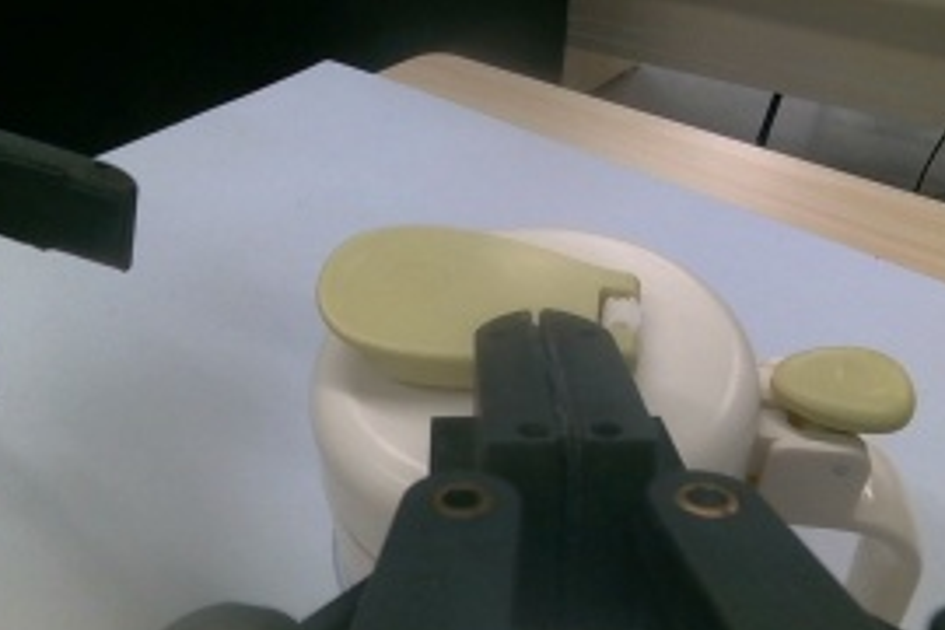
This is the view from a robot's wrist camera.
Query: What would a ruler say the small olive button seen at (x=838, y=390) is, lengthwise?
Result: 0.9 inches
